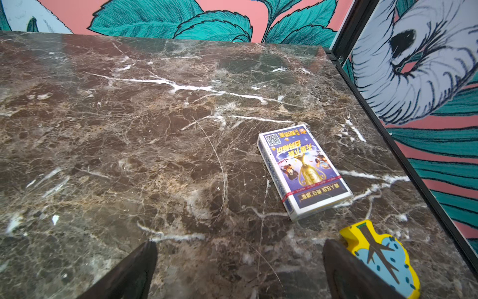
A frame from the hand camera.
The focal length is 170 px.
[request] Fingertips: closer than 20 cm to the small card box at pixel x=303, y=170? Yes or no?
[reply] Yes
